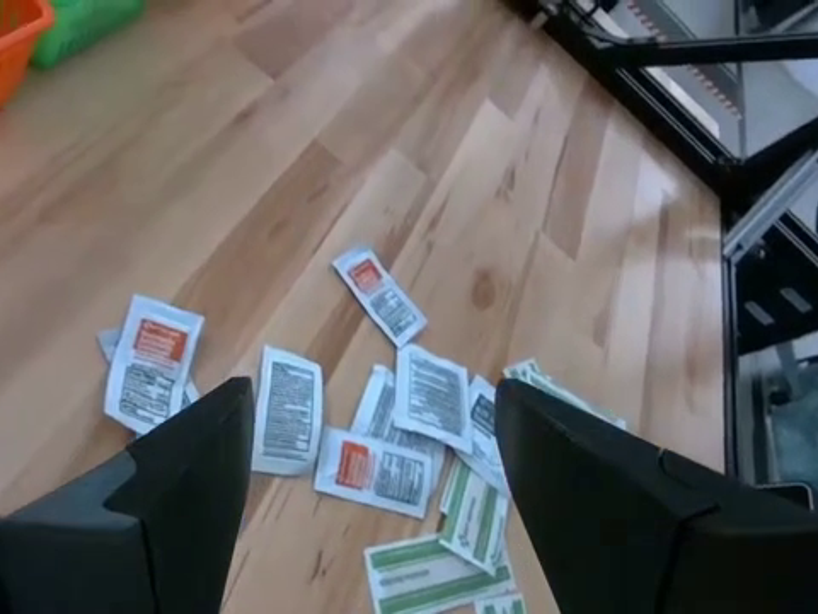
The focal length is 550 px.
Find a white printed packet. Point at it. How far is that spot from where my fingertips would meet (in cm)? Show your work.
Where the fingertips would meet: at (382, 409), depth ≈ 11.0 cm
White printed packet: at (382, 297), depth ≈ 32.9 cm
Forward = object depth − fingertip depth = 32.9 − 11.0 = 21.9 cm
Right of the fingertips ≈ 2.1 cm
Down from the fingertips ≈ -2.8 cm
Straight-line distance = √(forward² + right² + down²) = √(21.9² + 2.1² + (-2.8)²) = 22.2 cm
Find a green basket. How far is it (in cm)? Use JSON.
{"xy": [75, 28], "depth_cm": 27.1}
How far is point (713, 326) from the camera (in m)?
0.513
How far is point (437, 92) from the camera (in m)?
0.453
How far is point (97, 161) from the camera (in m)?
0.278
